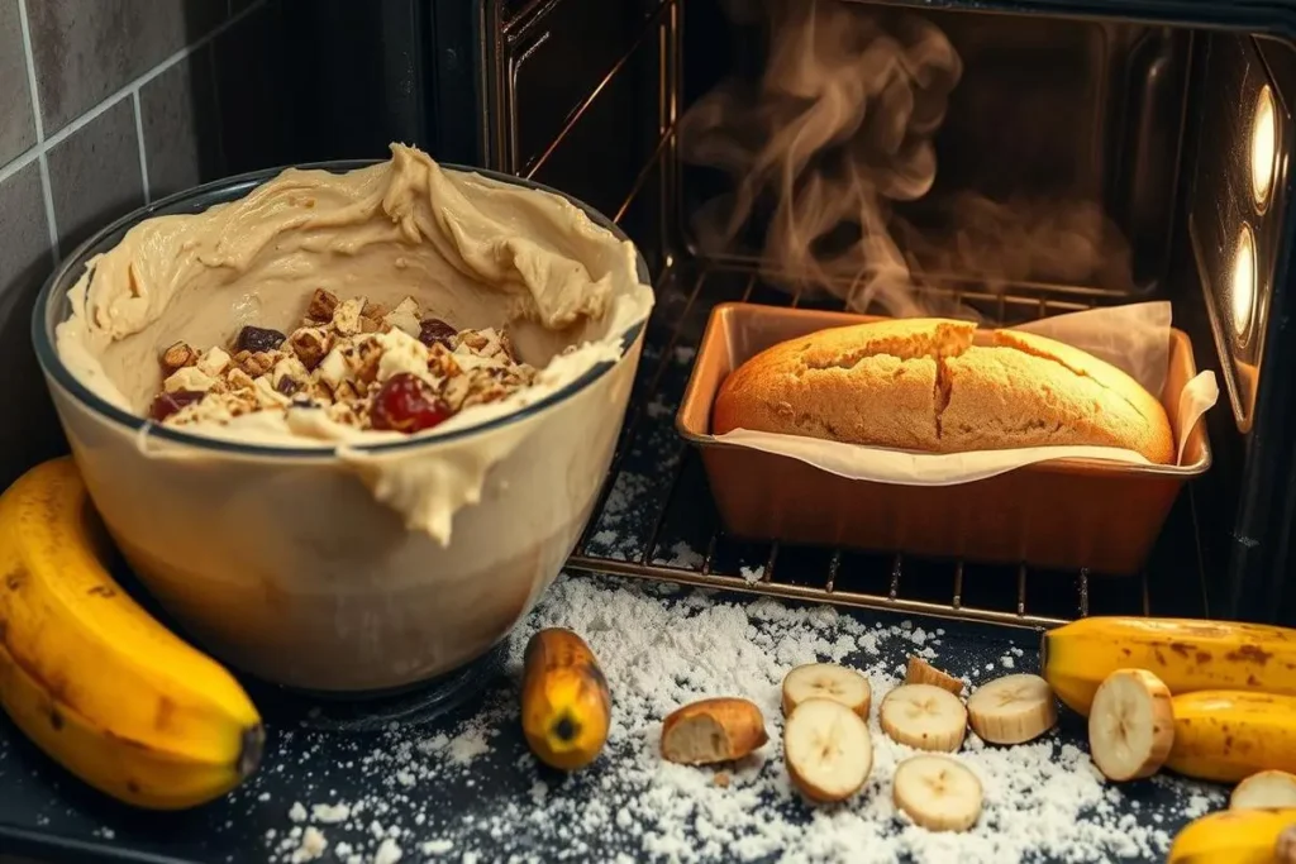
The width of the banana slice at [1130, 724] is 1.2 inches.
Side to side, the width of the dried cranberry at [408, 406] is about 0.8 inches.
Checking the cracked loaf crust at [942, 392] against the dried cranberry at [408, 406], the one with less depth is the dried cranberry.
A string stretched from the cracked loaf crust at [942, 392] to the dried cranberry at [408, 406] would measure 10.4 inches.
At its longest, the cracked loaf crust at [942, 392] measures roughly 7.3 inches.
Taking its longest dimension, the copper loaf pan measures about 8.2 inches.
